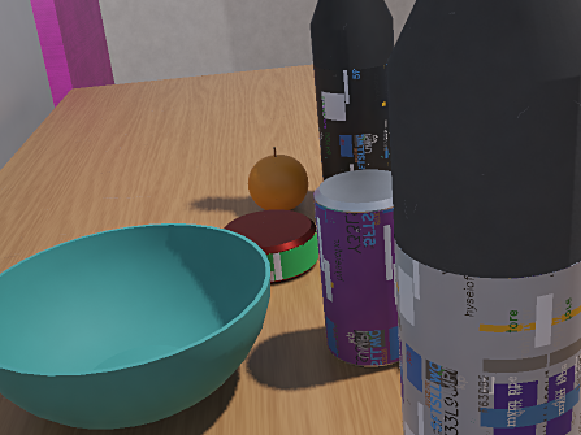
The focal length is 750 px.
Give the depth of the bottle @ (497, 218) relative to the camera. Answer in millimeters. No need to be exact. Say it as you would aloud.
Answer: Two hundred eighty-two millimetres
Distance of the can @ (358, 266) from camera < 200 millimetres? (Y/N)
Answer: N
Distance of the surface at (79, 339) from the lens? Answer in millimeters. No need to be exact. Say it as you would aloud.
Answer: Five hundred fifty-one millimetres
